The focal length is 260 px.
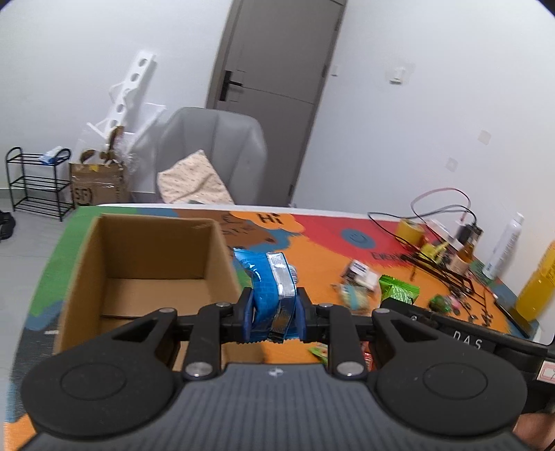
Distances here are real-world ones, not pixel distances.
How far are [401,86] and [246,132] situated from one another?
876mm

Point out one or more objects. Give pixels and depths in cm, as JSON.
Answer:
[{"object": "cardboard box", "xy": [146, 243], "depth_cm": 29.8}, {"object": "blue biscuit packet", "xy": [269, 278], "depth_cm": 13.5}]

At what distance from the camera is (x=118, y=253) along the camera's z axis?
0.290 metres

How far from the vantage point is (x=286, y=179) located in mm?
2228

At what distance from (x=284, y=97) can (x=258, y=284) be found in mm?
2009

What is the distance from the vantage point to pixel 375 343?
0.086m

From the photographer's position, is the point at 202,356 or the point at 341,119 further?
the point at 341,119

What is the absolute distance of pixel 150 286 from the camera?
1.044 ft

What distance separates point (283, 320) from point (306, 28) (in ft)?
7.108

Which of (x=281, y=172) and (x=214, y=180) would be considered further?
(x=281, y=172)

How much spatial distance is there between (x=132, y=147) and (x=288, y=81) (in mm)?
1254

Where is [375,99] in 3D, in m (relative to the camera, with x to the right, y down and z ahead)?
(0.596, -0.794, 1.314)

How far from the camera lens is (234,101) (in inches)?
68.11

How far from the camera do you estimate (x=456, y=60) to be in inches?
29.76

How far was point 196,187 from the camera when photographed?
3.313 ft

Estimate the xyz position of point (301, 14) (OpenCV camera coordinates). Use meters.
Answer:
(0.201, -1.676, 1.461)

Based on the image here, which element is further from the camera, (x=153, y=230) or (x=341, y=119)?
(x=341, y=119)

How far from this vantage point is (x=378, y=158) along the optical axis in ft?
4.316
